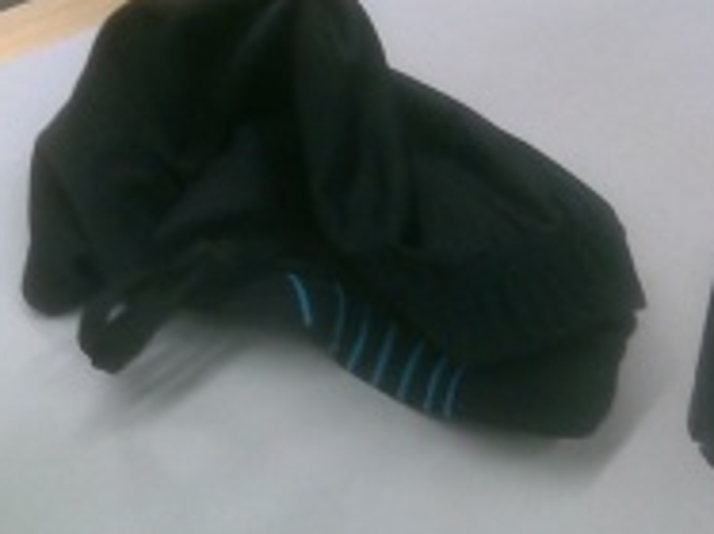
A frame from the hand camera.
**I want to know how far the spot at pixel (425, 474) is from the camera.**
About 24.5 centimeters

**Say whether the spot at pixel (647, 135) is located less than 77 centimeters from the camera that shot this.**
Yes

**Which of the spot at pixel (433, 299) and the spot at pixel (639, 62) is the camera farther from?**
The spot at pixel (639, 62)

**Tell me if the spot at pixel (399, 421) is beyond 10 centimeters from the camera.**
Yes

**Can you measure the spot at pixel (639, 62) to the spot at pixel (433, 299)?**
About 25.2 centimeters

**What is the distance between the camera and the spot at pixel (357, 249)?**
About 23.0 centimeters

